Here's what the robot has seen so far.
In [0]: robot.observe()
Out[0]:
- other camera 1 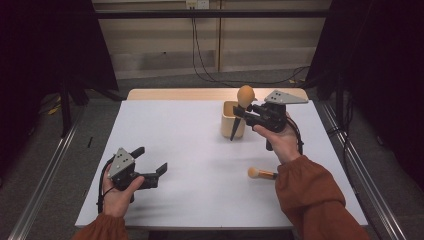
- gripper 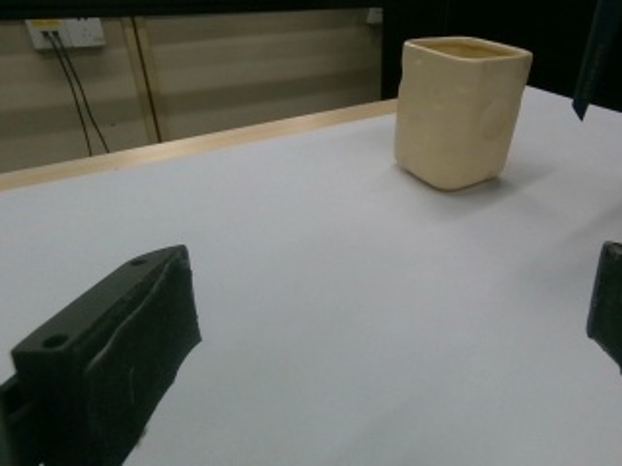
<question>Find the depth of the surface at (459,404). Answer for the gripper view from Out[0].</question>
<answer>Close to 186 millimetres.</answer>
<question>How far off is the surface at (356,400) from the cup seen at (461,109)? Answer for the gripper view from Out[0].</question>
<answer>Approximately 222 millimetres.</answer>
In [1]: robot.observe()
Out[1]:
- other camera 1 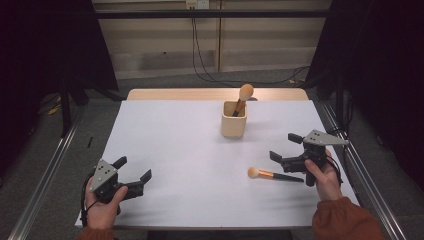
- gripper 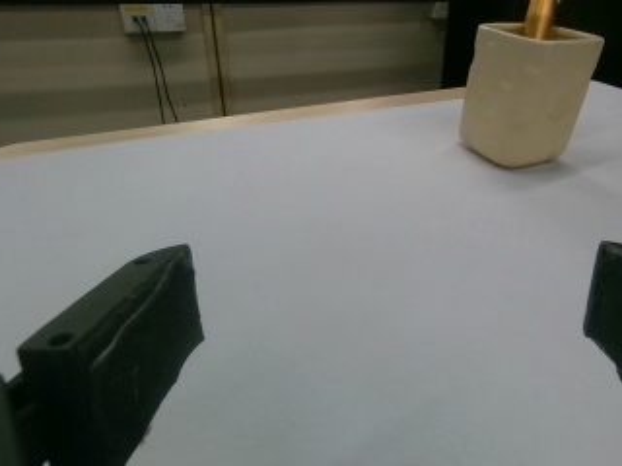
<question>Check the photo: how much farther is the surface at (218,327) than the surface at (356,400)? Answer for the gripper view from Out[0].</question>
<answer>by 40 millimetres</answer>
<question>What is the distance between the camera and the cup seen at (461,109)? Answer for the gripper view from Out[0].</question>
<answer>About 304 millimetres from the camera.</answer>
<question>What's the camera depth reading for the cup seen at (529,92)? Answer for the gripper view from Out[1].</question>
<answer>It's 320 millimetres away.</answer>
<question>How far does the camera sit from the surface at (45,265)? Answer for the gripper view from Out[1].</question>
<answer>The camera is 264 millimetres from the surface at (45,265).</answer>
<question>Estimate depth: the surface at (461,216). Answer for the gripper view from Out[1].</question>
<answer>Approximately 302 millimetres.</answer>
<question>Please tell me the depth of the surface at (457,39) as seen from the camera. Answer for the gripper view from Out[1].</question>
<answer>Somewhere near 1386 millimetres.</answer>
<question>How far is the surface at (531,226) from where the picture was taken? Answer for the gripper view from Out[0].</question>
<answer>It's 306 millimetres away.</answer>
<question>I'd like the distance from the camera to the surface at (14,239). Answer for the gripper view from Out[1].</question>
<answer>The camera is 285 millimetres from the surface at (14,239).</answer>
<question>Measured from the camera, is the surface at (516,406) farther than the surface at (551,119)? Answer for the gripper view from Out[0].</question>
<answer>no</answer>
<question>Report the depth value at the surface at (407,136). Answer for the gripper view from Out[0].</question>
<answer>Somewhere near 354 millimetres.</answer>
